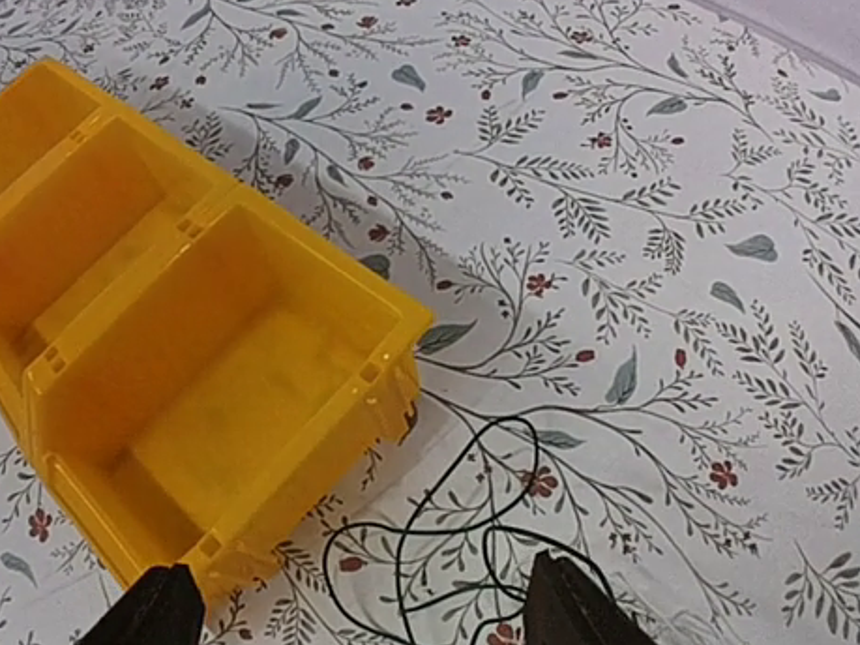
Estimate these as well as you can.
Still short of the yellow plastic three-compartment bin at (190, 364) after the jaws advance 100 mm straight ahead? Yes or no? -> yes
How far apart sideways are the gripper tips and the yellow plastic three-compartment bin at (190, 364), and in what direction? (in mm) A rough figure will do. Answer in a sentence. -> With respect to the gripper tips, the lateral displacement of the yellow plastic three-compartment bin at (190, 364) is 83 mm left.
